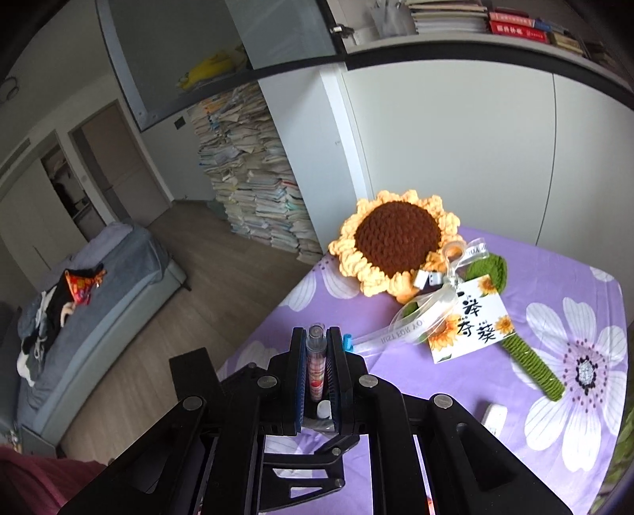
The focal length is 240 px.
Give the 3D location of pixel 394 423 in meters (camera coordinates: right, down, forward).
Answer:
(0.023, 0.044, 0.058)

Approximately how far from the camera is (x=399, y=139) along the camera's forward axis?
541 millimetres

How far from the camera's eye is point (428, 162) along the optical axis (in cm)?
53.4

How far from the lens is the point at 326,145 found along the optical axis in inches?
24.49

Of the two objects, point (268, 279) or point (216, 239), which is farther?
point (216, 239)

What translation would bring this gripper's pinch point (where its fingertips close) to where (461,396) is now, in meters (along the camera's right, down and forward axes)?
(0.162, 0.103, 0.081)

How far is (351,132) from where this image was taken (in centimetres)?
59.7

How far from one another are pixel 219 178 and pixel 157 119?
3.886ft

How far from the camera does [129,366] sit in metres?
1.067

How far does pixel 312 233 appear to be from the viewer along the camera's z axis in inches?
43.32

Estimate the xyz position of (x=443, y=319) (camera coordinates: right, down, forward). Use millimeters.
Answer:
(145, 54, 245)

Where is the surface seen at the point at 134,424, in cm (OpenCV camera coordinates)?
(-91.3, 77.2, 79.2)

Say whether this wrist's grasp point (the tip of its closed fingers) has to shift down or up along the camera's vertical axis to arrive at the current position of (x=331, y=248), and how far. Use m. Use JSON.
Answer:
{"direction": "up", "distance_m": 0.073}

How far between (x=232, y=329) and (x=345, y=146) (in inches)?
36.17

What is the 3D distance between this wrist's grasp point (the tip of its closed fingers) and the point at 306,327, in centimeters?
22.4

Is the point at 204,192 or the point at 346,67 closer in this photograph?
the point at 346,67

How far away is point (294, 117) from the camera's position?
60.8 cm

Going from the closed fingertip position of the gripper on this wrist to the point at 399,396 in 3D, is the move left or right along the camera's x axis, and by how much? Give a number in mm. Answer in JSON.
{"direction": "right", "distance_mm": 27}

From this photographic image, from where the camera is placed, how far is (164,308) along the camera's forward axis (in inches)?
53.82

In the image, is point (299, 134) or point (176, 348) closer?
point (299, 134)

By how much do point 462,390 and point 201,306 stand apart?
133.0 centimetres

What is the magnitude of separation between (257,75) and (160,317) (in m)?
1.471

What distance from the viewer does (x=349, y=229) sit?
400mm

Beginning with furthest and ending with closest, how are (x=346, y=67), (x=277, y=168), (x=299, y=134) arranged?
(x=277, y=168) → (x=299, y=134) → (x=346, y=67)

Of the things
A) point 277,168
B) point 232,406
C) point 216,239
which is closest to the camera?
point 232,406

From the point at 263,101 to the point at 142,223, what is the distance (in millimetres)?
3337

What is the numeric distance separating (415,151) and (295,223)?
2.305 feet
